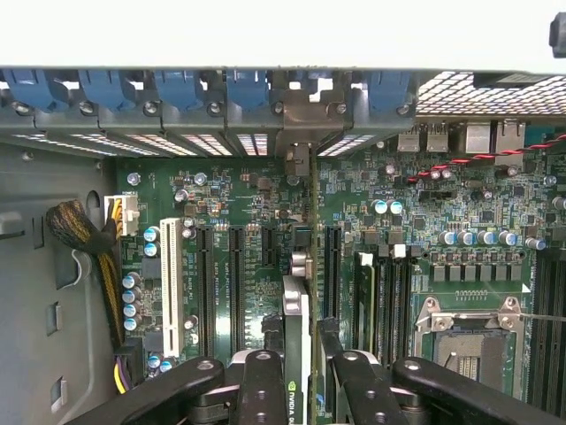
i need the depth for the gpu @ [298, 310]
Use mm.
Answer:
Estimated at 153 mm.
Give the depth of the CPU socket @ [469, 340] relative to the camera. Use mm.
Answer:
It's roughly 233 mm from the lens.
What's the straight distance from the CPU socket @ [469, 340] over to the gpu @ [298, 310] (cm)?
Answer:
Looks like 15.0 cm.
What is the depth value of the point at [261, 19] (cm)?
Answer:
Estimated at 7.0 cm.
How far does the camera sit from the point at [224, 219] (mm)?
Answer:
Approximately 223 mm.
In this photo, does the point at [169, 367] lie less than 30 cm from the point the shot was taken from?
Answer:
Yes.
